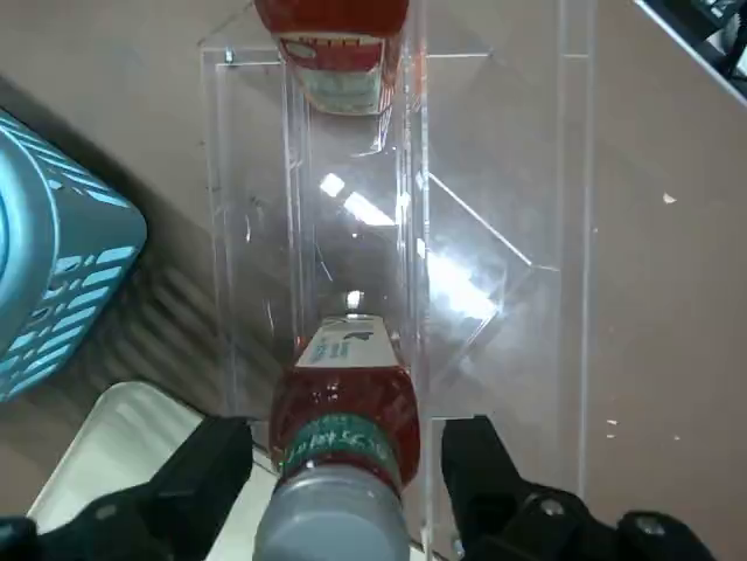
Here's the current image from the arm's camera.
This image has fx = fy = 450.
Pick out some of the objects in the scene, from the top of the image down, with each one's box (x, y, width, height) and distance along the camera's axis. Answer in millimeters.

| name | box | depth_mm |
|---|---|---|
| red sauce bottle | [256, 0, 153, 115] | 189 |
| clear acrylic rack | [202, 0, 392, 557] | 374 |
| blue plastic basket | [0, 111, 146, 290] | 247 |
| red sauce bottle | [270, 316, 150, 180] | 174 |

